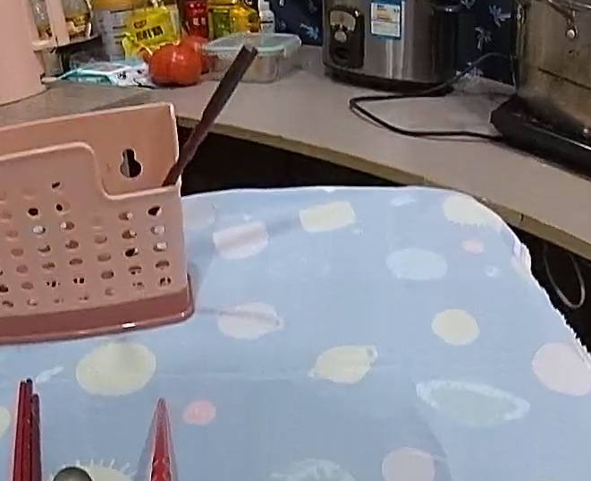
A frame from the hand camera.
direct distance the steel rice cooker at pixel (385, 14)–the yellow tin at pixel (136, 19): 47 cm
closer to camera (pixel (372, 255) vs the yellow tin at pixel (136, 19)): Pixel (372, 255)
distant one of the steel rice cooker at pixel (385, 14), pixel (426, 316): The steel rice cooker at pixel (385, 14)
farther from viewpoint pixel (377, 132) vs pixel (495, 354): Pixel (377, 132)
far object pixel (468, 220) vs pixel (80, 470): Pixel (468, 220)
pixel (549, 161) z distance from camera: 70 cm
